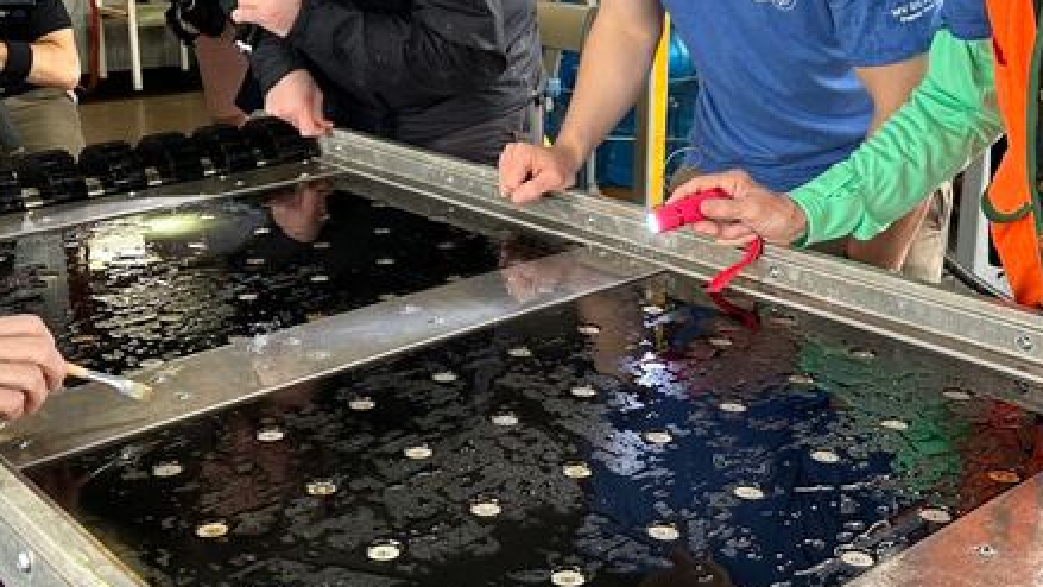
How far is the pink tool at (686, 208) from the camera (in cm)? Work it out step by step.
Edges: (647, 217), (725, 196)
Physical span across the line of sight ≈ 9.6 cm
Span in pixels = √((725 - 647)² + (217 - 196)²) = 81 px
Focal length ≈ 1310 px
Depth = focal length · physical span / span in pixels = 1310 · 9.6 / 81 = 155.3 cm
